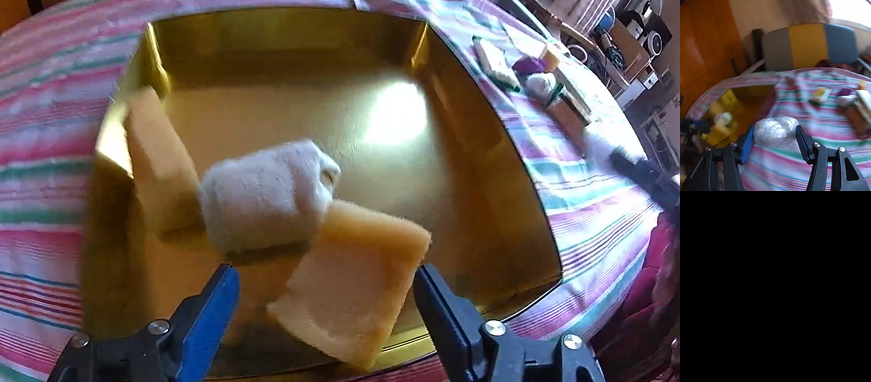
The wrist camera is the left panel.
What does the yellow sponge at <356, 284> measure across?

It's about 0.052 meters across.

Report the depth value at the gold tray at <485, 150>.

Roughly 0.214 meters from the viewpoint.

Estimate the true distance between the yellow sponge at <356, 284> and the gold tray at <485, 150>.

roughly 0.162 meters

